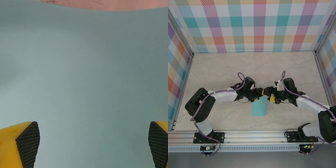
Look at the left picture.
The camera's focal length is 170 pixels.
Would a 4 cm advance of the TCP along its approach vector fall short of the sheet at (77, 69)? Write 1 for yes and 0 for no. 1
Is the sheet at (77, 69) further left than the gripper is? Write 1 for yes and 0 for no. 1
